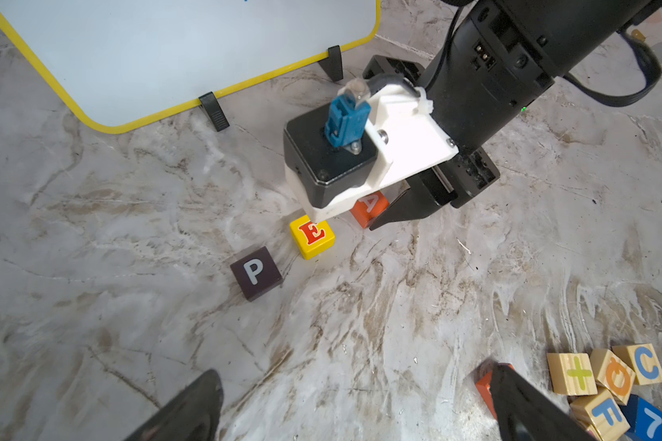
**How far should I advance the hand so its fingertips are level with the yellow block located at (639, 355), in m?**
0.105m

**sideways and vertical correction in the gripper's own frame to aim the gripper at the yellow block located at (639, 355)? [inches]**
9.9in to the right, then 4.5in down

